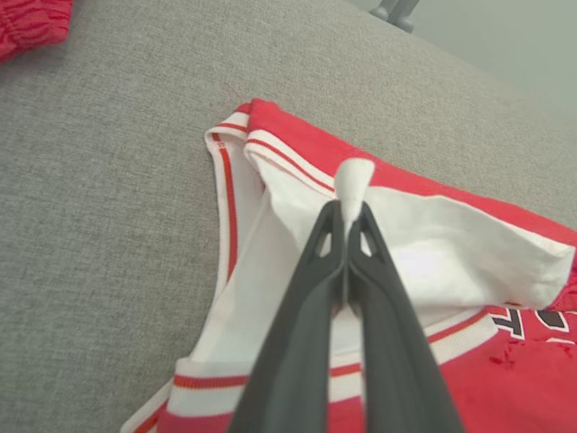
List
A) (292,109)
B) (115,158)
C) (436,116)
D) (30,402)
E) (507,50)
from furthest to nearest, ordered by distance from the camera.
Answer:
(507,50) → (436,116) → (292,109) → (115,158) → (30,402)

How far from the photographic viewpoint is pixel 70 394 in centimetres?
12.9

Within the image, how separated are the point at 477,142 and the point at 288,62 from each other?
0.169m

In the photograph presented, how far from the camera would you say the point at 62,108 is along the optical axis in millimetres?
166

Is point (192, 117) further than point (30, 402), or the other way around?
point (192, 117)

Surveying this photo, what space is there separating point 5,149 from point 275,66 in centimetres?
14.7

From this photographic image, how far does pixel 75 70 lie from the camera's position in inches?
6.95

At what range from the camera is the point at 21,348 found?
0.129 metres

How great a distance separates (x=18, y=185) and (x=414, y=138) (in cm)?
22.4

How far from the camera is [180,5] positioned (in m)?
0.226

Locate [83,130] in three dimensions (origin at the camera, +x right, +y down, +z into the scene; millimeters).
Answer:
(-90, -38, 165)

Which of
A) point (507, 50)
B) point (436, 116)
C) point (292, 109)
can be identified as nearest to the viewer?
point (292, 109)

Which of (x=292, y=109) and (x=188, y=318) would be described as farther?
(x=292, y=109)

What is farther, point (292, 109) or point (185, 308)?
point (292, 109)

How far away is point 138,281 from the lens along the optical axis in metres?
0.148

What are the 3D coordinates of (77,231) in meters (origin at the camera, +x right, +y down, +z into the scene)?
(-0.081, 0.006, 0.148)

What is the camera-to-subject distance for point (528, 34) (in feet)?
2.039

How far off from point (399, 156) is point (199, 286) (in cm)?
15.1

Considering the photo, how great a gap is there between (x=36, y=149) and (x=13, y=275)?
2.06 inches

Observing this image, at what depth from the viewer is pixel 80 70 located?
0.582 feet

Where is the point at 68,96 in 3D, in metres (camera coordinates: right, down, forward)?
(-0.100, -0.055, 0.169)

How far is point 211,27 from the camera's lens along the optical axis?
0.224m

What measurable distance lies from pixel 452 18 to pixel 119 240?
703mm
